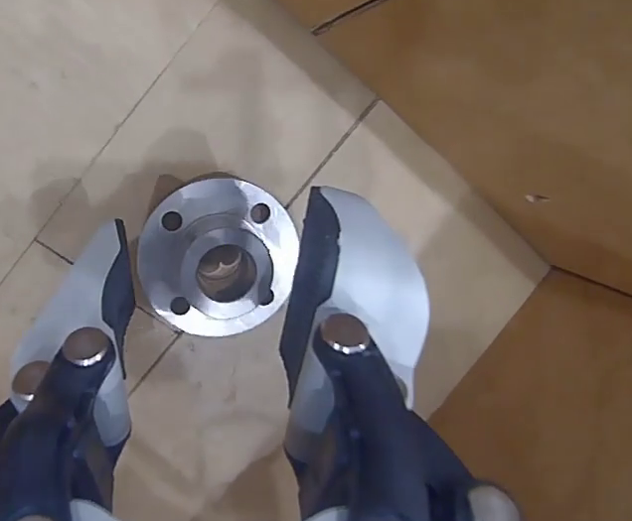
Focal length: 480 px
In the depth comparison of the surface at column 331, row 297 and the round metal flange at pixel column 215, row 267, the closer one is the surface at column 331, row 297.
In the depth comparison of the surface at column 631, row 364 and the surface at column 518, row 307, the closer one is the surface at column 631, row 364.
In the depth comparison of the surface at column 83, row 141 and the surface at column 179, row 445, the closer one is the surface at column 83, row 141.
